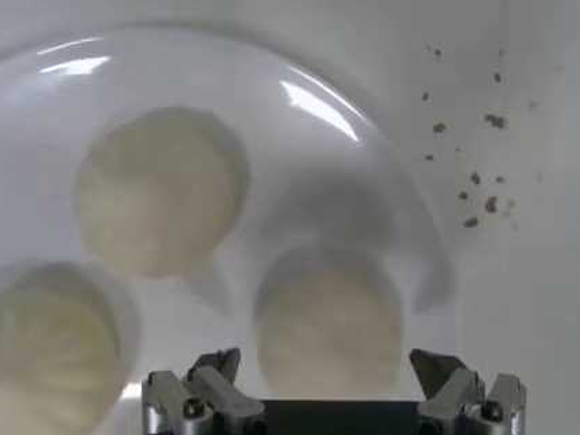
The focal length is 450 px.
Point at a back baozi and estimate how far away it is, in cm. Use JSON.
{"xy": [329, 319], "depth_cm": 26.4}
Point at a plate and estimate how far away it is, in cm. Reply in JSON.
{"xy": [315, 142], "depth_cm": 25.3}
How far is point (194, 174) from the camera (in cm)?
24.9
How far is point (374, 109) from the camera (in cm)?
27.5
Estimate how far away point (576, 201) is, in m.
0.299
